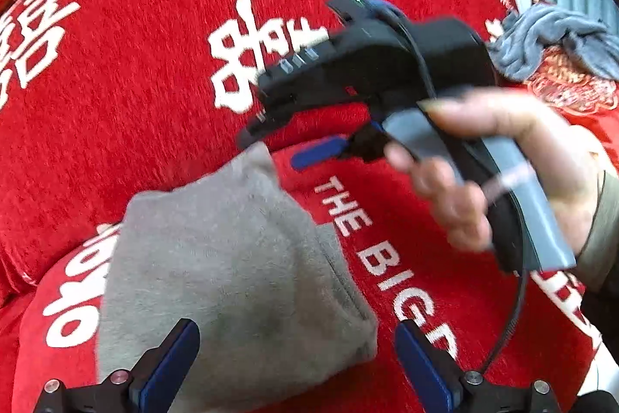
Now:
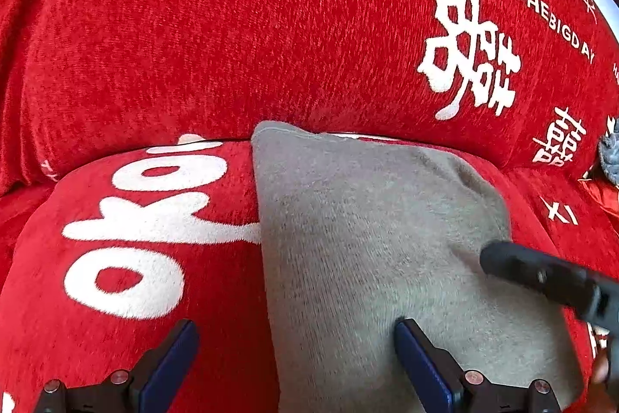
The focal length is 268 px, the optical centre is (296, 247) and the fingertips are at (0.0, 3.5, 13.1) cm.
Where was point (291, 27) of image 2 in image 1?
[118, 131]
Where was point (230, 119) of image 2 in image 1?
[116, 206]
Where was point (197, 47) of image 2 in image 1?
[75, 170]
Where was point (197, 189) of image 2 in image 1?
[107, 260]
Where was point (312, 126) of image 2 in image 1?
[171, 186]
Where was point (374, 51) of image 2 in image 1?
[176, 114]
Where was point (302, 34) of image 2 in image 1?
[126, 131]
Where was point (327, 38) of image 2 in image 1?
[141, 125]
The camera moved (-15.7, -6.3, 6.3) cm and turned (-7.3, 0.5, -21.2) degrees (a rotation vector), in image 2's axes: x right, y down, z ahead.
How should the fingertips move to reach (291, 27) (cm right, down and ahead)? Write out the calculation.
Match in image 1: (118, 131)
Lens distortion: too large to triangulate
Depth ≈ 18.2 cm
Right of the camera ≈ -0.5 cm
Down from the camera ≈ -19.8 cm
From the fingertips = (right, down, depth) - fingertips = (-0.5, -19.8, 18.2) - (0.0, 3.5, 13.1) = (-0.5, -23.3, 5.1) cm
Would the fingertips close on that exact spot? no
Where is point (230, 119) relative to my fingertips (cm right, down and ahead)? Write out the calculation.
Match in image 1: (116, 206)
Lens distortion: too large to triangulate
Depth ≈ 25.7 cm
Right of the camera ≈ -7.1 cm
Down from the camera ≈ -13.6 cm
From the fingertips = (right, down, depth) - fingertips = (-7.1, -13.6, 25.7) - (0.0, 3.5, 13.1) = (-7.1, -17.1, 12.6) cm
Would the fingertips close on that exact spot? no
